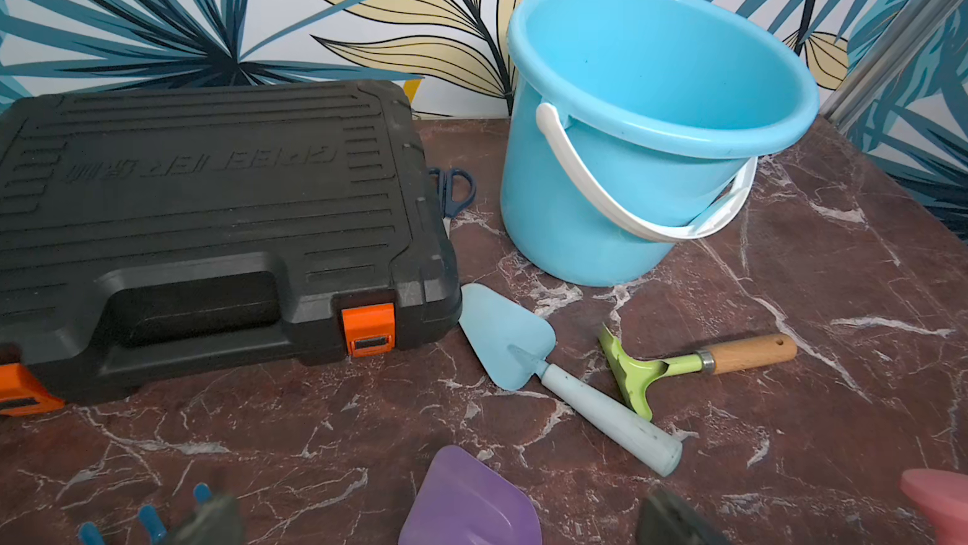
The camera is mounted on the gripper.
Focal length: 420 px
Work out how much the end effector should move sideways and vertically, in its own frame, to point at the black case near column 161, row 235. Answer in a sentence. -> Aligning the claw with the black case near column 161, row 235 in the gripper frame takes 19.9 centimeters to the left and 2.5 centimeters down.
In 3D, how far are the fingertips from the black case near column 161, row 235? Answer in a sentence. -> Measured from the fingertips, the black case near column 161, row 235 is 29.4 centimeters away.
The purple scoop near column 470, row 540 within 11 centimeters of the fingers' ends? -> no
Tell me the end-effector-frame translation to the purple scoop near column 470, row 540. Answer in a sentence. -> In the end effector's own frame, reaching the purple scoop near column 470, row 540 takes a move of 2.1 centimeters to the right, 17.7 centimeters down and 10.3 centimeters forward.
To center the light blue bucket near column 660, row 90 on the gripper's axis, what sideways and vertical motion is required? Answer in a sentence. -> Aligning the claw with the light blue bucket near column 660, row 90 in gripper coordinates takes 21.2 centimeters to the right and 5.2 centimeters up.
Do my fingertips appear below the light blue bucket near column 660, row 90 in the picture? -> Yes.
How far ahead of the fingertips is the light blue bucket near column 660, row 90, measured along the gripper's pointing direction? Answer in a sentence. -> Moving straight along its axis, the tool tip reaches the level of the light blue bucket near column 660, row 90 after 36.4 centimeters.
